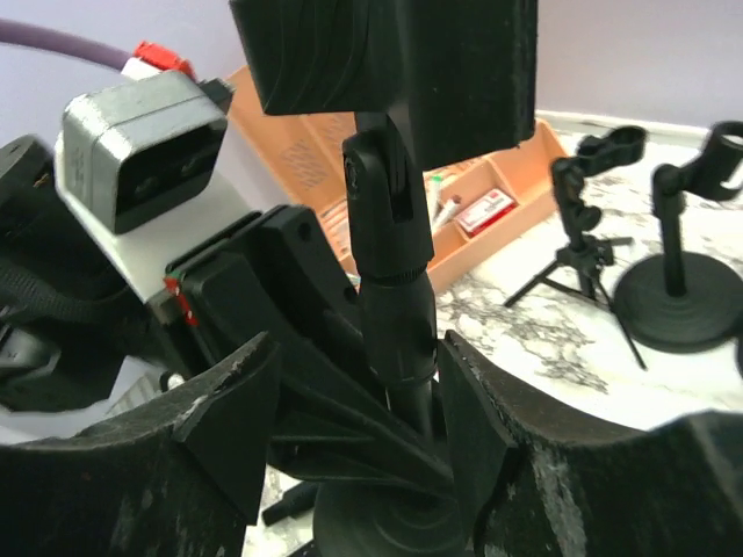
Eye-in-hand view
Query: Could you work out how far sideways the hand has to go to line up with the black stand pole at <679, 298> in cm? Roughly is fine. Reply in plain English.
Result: 30 centimetres to the right or so.
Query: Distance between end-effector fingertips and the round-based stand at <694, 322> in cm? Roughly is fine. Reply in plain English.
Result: It's 40 centimetres.
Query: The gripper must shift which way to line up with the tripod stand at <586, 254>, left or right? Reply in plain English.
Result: The answer is right.
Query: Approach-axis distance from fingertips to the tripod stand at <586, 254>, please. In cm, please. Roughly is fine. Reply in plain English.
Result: That'd be 21 centimetres.
